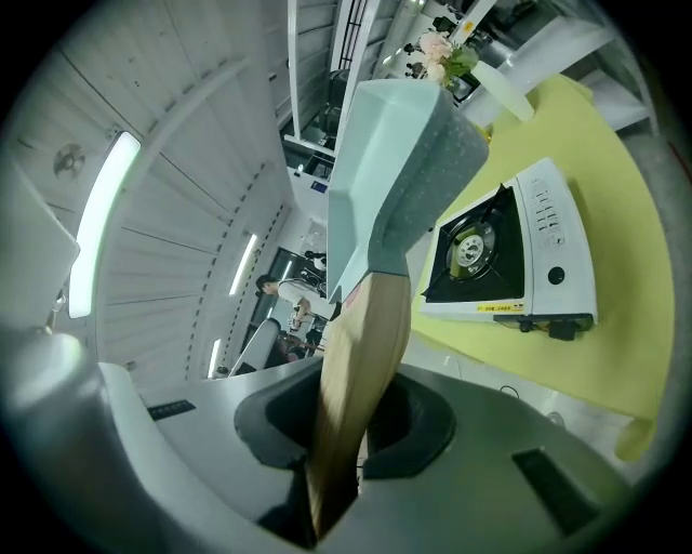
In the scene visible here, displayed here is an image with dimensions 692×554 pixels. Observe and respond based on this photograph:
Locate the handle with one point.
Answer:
(356, 379)

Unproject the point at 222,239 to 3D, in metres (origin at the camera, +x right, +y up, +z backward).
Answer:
(-2.072, 0.605, -2.304)

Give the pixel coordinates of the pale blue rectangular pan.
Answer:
(378, 162)

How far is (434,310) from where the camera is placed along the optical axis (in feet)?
1.05

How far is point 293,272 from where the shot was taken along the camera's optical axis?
4.49 m

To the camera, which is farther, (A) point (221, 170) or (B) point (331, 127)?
(A) point (221, 170)

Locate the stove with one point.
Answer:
(541,254)

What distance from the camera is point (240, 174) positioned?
2.03 meters

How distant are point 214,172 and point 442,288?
2.60 m

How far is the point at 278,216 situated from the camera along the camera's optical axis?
4177mm

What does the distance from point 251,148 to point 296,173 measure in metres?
2.73

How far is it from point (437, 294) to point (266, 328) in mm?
330

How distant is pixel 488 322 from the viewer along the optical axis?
254 millimetres

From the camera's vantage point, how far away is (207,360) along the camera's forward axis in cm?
257.3

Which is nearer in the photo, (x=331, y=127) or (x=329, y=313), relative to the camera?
(x=331, y=127)

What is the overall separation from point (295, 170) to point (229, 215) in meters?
3.08

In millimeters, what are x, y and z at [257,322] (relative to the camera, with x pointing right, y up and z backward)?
(-2644, -1398, -4420)

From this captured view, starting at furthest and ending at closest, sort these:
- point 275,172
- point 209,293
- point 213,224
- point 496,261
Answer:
point 275,172 → point 209,293 → point 213,224 → point 496,261

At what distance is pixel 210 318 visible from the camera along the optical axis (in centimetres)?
241.3

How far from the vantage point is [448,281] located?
1.026 ft
